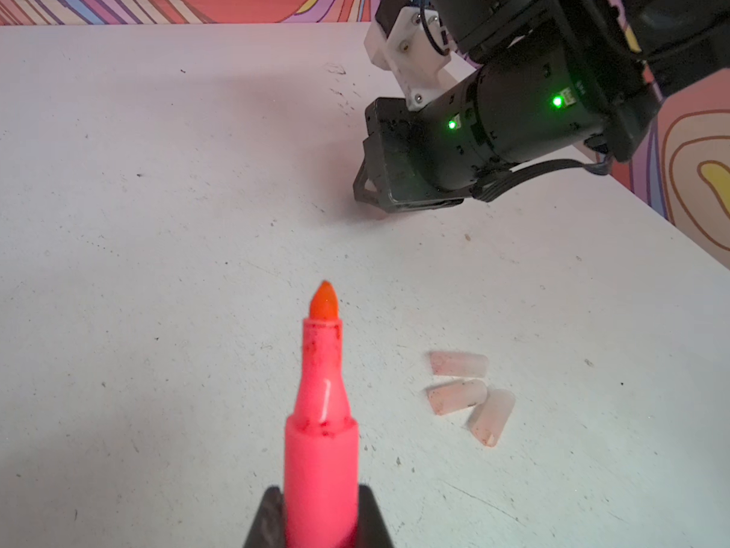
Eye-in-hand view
how far away is the table near x=44, y=179 from the camera in this shot
I need it in cm. Tell me briefly.

From the viewpoint of this photo, the table near x=44, y=179 is 25.9 cm away.

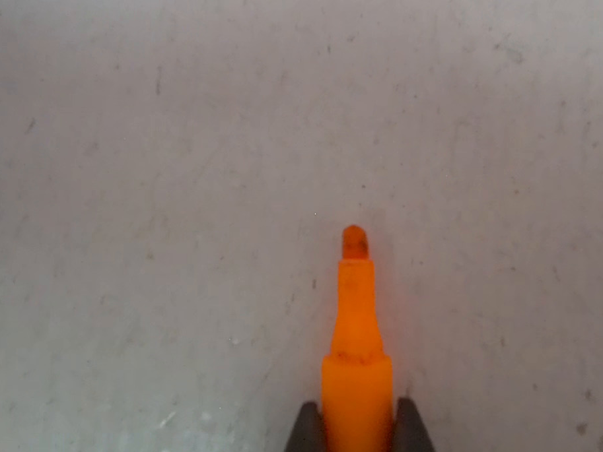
how far away is the held orange pen near x=356, y=369 from the camera in this shot
I need it in cm. Tell me briefly.

From the viewpoint of this photo, the held orange pen near x=356, y=369 is 9.1 cm away.

